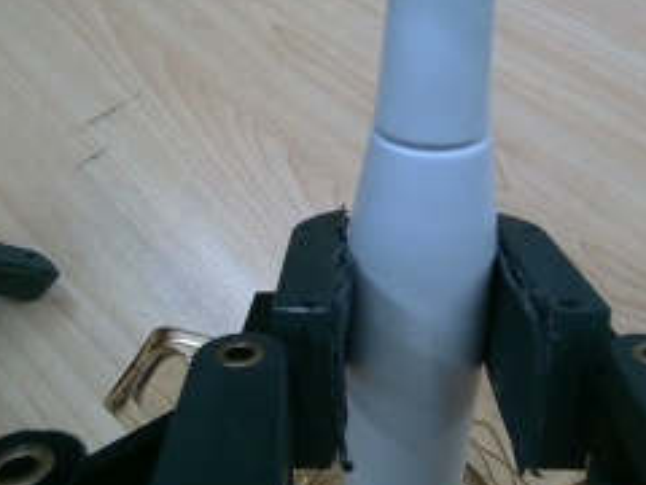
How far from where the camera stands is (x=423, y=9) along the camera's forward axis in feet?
0.23

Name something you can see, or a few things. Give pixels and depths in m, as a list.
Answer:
- white tapered handle (426, 171): 0.078 m

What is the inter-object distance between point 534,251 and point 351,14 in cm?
25.9

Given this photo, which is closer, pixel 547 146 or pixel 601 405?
pixel 601 405

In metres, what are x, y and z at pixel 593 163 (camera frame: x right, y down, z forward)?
(0.121, -0.035, 0.252)

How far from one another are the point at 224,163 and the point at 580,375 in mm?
213

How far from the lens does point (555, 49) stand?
29.1 cm

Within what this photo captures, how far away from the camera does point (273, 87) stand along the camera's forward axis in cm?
28.8

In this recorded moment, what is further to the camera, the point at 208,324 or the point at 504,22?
the point at 504,22

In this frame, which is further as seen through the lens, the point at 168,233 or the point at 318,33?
the point at 318,33

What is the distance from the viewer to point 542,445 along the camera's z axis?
76mm

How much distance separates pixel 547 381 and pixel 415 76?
4.2cm

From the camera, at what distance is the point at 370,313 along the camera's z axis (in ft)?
0.29

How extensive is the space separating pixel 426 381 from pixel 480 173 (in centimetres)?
3.3

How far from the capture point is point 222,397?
0.06 m

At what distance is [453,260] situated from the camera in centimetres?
8.3

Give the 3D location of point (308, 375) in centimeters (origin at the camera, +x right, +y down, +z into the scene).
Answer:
(-0.2, 1.7, 7.6)

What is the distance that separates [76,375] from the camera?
0.22m
